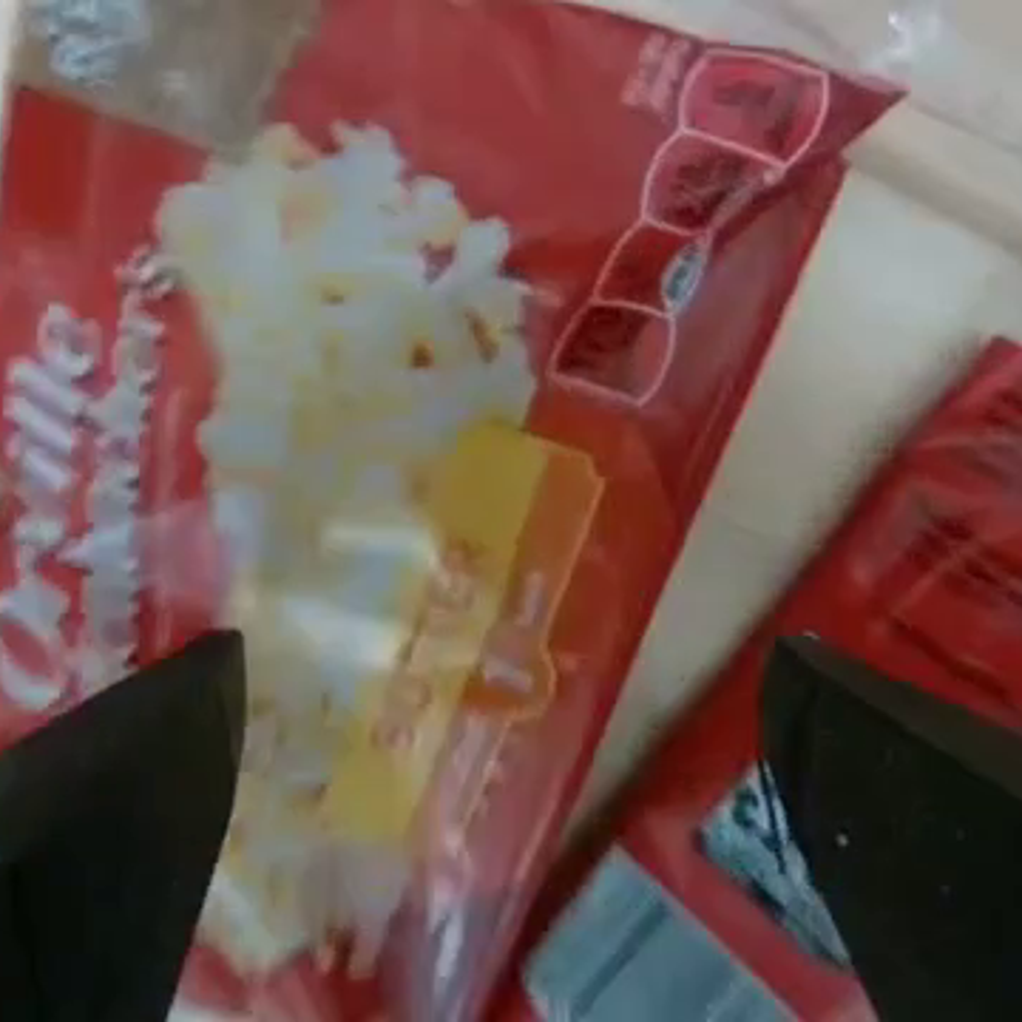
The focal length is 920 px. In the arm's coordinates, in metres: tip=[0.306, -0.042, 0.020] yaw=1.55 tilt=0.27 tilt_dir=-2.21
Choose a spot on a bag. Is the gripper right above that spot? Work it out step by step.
Bag: pixel (555, 259)
Spot straight below the gripper: (519, 633)
Gap right in the picture ≈ 0.004 m
Gap up in the picture ≈ 0.049 m
Picture right, in the arm's axes = (cos(yaw), sin(yaw)) = (cos(1.55), sin(1.55)) = (0.021, 1.000)
Picture up, in the arm's axes = (-sin(yaw), cos(yaw)) = (-1.000, 0.021)
Move = gap right · picture right + gap up · picture up = 0.004 · (0.021, 1.000) + 0.049 · (-1.000, 0.021) = (-0.049, 0.005) m
New position = tip + move = (0.306, -0.042) + (-0.049, 0.005) = (0.257, -0.037) m
Length of the move = √((-0.049)² + 0.005²) = 0.049 m
Lined up (within 0.02 m)? 0.049 ≥ 0.02, so no
